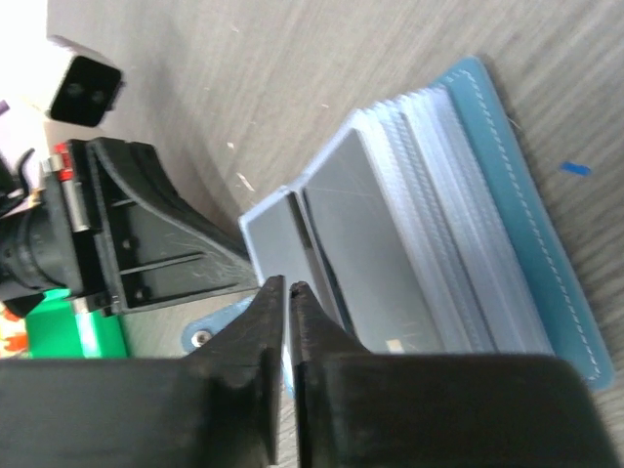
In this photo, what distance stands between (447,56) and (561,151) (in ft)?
0.16

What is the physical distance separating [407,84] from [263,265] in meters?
0.10

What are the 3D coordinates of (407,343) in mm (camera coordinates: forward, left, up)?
(137, -31, -35)

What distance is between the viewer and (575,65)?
116 millimetres

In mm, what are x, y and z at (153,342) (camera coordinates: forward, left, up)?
(398, 152, -104)

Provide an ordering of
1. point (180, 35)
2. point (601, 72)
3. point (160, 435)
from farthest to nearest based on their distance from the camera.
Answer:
point (180, 35) > point (601, 72) > point (160, 435)

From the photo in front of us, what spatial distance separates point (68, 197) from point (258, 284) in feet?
0.37

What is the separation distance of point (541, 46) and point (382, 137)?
0.166 feet

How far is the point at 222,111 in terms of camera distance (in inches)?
9.84

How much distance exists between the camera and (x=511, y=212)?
0.13 metres

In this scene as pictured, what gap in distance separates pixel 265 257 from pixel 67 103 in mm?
151

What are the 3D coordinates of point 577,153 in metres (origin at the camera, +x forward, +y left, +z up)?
(0.119, -0.073, 0.022)

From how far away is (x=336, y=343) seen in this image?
9.0cm

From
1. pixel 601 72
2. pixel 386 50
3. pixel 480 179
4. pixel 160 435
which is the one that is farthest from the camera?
pixel 386 50

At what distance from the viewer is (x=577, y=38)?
0.12 meters

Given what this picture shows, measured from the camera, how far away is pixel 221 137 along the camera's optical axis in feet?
0.83

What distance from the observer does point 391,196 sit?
12.6 centimetres

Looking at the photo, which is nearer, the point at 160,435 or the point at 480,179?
the point at 160,435

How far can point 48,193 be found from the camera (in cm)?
22.4

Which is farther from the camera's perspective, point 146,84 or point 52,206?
point 146,84

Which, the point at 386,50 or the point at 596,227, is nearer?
the point at 596,227

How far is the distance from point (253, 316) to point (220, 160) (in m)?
0.17

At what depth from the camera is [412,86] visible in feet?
0.51
